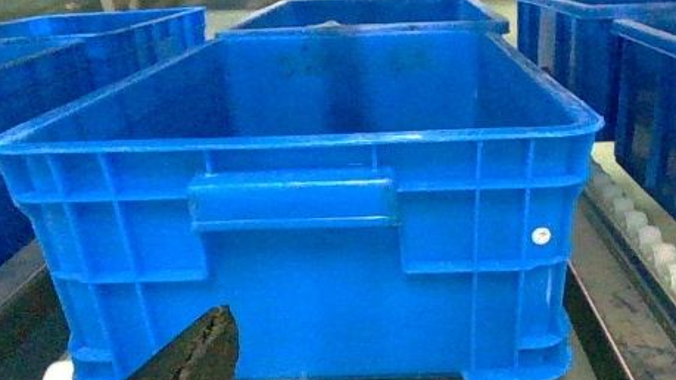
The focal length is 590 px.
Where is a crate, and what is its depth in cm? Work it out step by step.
Pixel: (392, 183)
Opposite edges: (30, 216), (575, 202)
Size in pixels = √((575 - 30)² + (216 - 202)²) = 545 px
Actual size ≈ 29.1 cm
Depth = focal length × actual size / size in pixels = 590 × 29.1 / 545 = 31.5 cm
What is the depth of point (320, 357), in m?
0.353
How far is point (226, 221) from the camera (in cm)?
29.2
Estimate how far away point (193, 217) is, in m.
0.292
